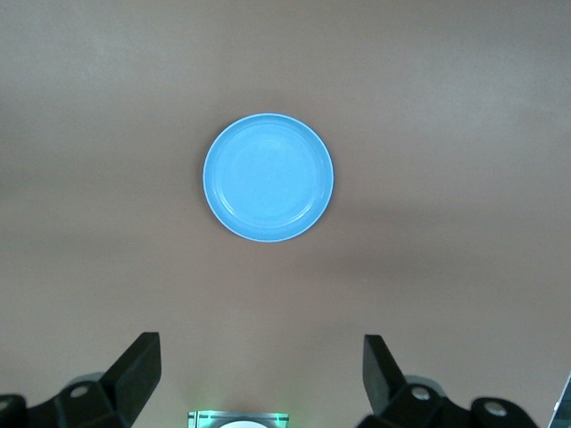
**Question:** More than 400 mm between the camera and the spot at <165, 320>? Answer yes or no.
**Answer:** yes

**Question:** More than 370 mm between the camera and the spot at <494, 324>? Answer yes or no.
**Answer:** yes

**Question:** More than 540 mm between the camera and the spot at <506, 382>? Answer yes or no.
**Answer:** yes

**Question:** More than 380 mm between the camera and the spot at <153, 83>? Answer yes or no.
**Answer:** yes

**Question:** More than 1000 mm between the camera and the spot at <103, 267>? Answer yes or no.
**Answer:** no

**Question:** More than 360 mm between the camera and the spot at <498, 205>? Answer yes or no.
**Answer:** yes

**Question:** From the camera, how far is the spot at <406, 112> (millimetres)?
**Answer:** The depth is 536 mm.

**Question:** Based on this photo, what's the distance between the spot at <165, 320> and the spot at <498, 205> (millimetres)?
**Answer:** About 607 mm.

